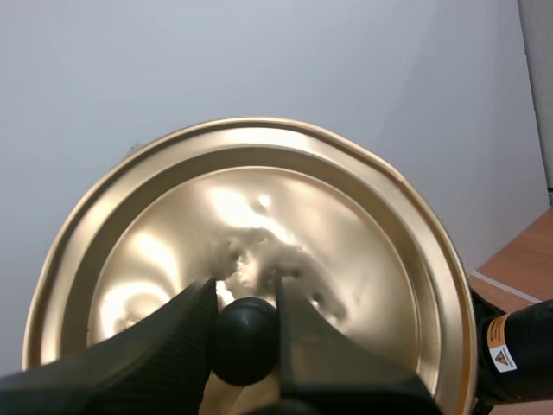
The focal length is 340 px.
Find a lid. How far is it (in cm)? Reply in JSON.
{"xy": [248, 202], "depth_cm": 14.1}
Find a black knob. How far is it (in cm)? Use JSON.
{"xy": [243, 346], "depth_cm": 10.8}
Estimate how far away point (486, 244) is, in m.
0.70
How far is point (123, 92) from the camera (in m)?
0.35
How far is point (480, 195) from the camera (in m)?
0.65
